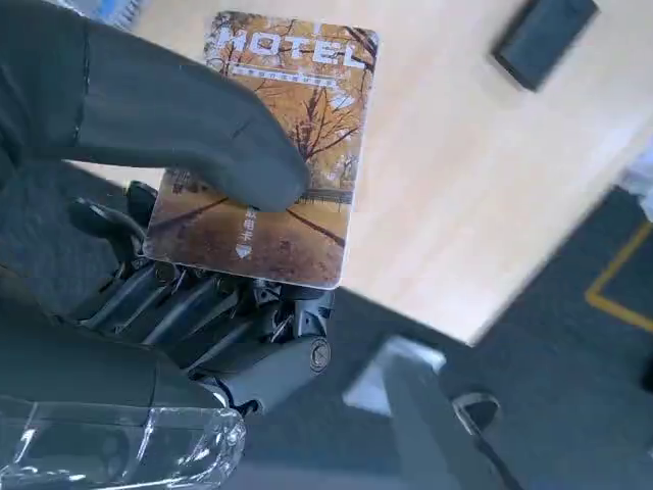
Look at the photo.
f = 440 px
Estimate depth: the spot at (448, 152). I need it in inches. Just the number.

14.6

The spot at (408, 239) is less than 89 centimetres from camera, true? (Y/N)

Y

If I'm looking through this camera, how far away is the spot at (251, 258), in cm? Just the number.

11.7

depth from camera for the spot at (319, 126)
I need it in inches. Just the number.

4.7

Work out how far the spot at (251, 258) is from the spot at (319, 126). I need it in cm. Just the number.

4.0

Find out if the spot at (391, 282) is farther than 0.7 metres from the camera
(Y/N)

N

